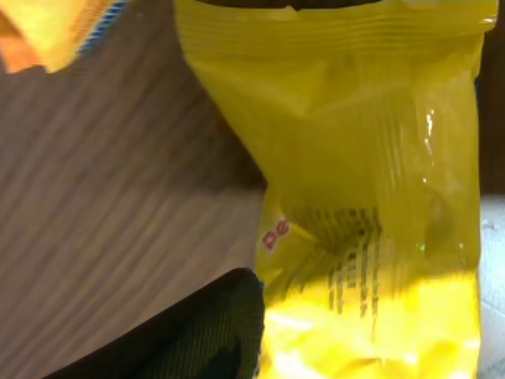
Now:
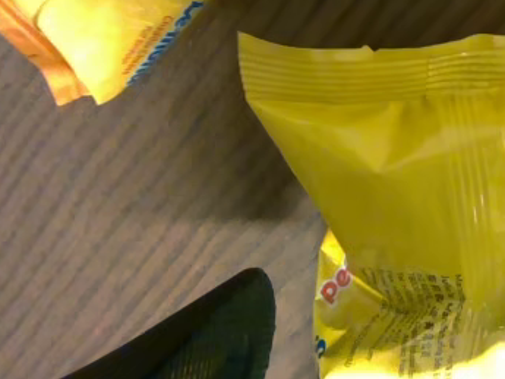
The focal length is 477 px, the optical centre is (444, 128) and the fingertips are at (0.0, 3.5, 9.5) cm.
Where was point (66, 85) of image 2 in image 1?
[17, 54]
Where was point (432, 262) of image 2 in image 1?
[353, 199]
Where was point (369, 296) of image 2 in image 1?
[304, 239]
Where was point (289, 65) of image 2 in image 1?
[221, 25]
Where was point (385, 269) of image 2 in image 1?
[313, 209]
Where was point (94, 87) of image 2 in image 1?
[44, 55]
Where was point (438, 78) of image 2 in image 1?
[358, 38]
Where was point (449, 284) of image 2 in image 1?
[368, 217]
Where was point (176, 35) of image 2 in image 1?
[123, 6]
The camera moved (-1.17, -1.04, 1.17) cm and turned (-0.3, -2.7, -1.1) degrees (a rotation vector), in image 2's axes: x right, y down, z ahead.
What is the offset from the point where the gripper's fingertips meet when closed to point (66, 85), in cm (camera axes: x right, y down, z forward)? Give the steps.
In image 1: (17, 54)
Lens distortion: small
Without the rotation = (17, 54) rotated by (0.3, 2.7, 1.1) degrees = (57, 47)
Disparity in y = 47 - 85 = -38 px
Pixels from centre = 47 - 128 = -81 px
Depth = (focal length × move down - pixels from centre × move ahead) / disparity = (477 × (-1.04) - (-81) × 1.17) / (-38) = (-496.08 - (-94.77)) / (-38) = -401.31 / (-38) = 10.6 cm
Right of the camera = (x - centre x) × depth / focal length = (66 - 444) × 10.6 / 477 = -8.4 cm
Down from the camera = (y - centre y) × depth / focal length = (85 - 128) × 10.6 / 477 = -1.0 cm
Offset = (right, down, depth) - fingertips = (-8.4, -1.0, 10.6) - (0.0, 3.5, 9.5) = (-8.4, -4.5, 1.1) cm
Between the fingers? no
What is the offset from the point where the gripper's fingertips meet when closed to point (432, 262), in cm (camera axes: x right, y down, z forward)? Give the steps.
In image 1: (353, 199)
Lens distortion: small
Without the rotation = (353, 199) rotated by (0.3, 2.7, 1.1) degrees = (375, 194)
Disparity in y = 194 - 262 = -68 px
Pixels from centre = 194 - 128 = 66 px
Depth = (focal length × move down - pixels from centre × move ahead) / disparity = (477 × (-1.04) - 66 × 1.17) / (-68) = (-496.08 - 77.22) / (-68) = -573.3 / (-68) = 8.4 cm
Right of the camera = (x - centre x) × depth / focal length = (432 - 444) × 8.4 / 477 = -0.2 cm
Down from the camera = (y - centre y) × depth / focal length = (262 - 128) × 8.4 / 477 = 2.4 cm
Offset = (right, down, depth) - fingertips = (-0.2, 2.4, 8.4) - (0.0, 3.5, 9.5) = (-0.2, -1.1, -1.1) cm
Between the fingers? maybe
